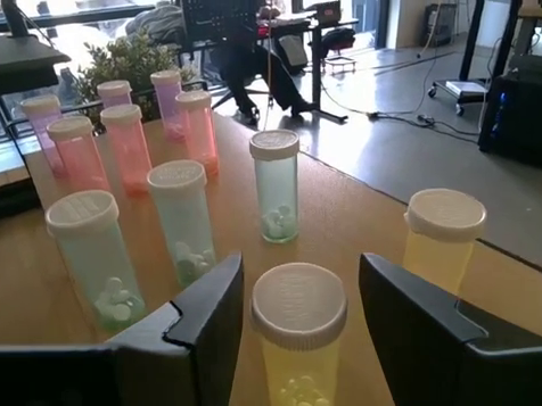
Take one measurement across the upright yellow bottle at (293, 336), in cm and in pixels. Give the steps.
Actual span ≈ 1.9 cm
Opposite edges: (260, 336), (339, 336)
Apparent span = 339 − 260 = 79 px
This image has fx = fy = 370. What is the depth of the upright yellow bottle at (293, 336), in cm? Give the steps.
Distance from the camera = focal length × actual span / apparent span = 370 × 1.9 / 79 = 8.9 cm
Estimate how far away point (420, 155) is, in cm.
245.6
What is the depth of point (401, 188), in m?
2.127
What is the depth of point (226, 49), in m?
2.346
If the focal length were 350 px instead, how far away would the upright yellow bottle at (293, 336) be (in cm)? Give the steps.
Distance from the camera = focal length × actual span / apparent span = 350 × 1.9 / 79 = 8.4 cm
